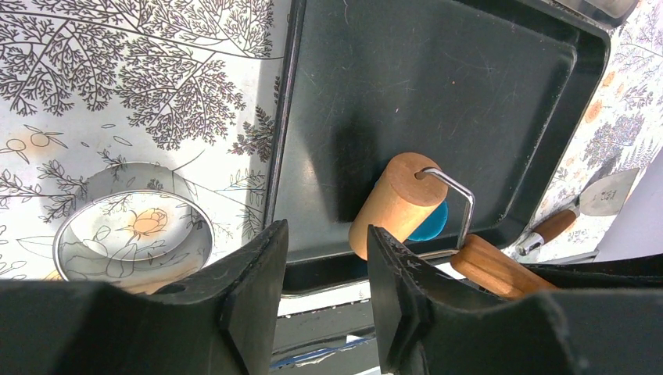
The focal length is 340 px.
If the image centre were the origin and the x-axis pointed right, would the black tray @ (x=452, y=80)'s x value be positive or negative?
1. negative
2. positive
2

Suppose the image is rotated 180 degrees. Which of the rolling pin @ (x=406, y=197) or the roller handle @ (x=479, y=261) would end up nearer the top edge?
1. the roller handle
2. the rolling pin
1

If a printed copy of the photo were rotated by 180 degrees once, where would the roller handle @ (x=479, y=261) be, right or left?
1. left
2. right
1

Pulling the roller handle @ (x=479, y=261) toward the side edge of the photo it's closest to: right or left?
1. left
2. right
2

